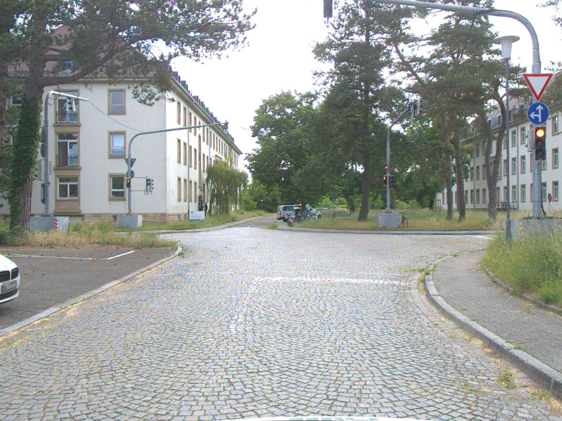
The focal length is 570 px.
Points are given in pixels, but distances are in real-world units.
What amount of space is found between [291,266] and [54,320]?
716 centimetres

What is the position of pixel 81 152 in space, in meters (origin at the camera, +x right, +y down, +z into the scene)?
(-16.98, -4.69, 48.94)

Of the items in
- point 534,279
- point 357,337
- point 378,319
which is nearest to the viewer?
point 357,337

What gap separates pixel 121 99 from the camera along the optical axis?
55038 mm

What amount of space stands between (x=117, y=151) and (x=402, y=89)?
2526cm

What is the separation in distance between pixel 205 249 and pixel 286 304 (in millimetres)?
12732

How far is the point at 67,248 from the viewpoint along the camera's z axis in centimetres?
2035

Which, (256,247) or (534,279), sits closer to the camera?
(534,279)

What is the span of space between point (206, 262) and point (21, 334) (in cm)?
892

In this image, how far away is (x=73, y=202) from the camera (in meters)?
49.0

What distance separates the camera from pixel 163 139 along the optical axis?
48805 millimetres

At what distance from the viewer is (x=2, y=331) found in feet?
25.9

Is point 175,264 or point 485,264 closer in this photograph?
point 485,264

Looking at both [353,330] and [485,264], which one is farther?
[485,264]

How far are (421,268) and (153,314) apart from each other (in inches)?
315

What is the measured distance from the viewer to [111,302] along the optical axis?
9964mm

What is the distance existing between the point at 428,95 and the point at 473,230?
8.71 m

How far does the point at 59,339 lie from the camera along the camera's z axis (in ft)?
23.4

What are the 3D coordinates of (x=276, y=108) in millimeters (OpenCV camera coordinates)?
(-421, -10396, 60793)

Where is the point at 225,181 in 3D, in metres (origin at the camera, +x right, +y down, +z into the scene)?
(-6.59, -3.29, 67.86)

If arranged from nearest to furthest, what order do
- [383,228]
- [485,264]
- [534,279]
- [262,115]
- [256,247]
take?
[534,279], [485,264], [256,247], [383,228], [262,115]

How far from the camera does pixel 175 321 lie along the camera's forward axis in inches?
311

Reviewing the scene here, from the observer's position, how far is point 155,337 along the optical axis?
6.96 m
